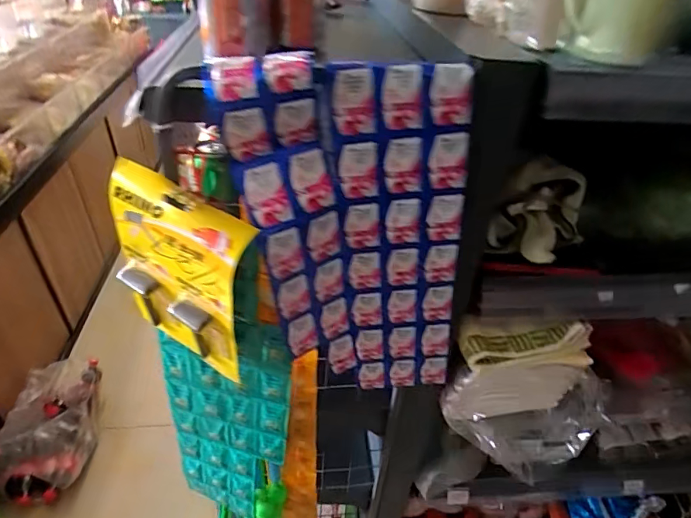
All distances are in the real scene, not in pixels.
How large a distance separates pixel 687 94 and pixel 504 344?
1.210 feet

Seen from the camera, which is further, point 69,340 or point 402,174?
point 69,340

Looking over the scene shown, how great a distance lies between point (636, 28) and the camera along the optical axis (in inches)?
17.26

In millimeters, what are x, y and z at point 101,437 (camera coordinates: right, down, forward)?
(-873, 637, 1600)

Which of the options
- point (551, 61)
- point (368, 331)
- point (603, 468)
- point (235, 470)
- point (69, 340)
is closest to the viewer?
point (551, 61)

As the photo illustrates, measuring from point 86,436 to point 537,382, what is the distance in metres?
1.406

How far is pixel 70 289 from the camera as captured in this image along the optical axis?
72.60 inches

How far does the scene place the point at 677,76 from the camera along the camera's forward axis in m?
0.460

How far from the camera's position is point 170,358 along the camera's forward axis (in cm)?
62.3

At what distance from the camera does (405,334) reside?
635 mm

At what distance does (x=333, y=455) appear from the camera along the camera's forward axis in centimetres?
85.0

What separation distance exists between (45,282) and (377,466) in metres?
1.486

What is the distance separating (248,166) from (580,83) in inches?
13.50

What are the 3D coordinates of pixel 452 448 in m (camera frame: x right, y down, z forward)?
(0.221, 0.389, 0.920)

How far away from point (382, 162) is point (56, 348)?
5.750 ft

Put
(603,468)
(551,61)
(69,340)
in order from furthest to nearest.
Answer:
(69,340)
(603,468)
(551,61)

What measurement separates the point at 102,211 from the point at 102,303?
50.5 cm

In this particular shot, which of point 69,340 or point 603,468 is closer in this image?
point 603,468

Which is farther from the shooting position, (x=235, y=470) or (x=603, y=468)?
(x=603, y=468)

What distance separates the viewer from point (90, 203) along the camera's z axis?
78.97 inches

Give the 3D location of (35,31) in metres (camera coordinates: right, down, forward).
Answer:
(-1.566, -1.148, 2.256)

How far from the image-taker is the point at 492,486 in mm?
985

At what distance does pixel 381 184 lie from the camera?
0.481m
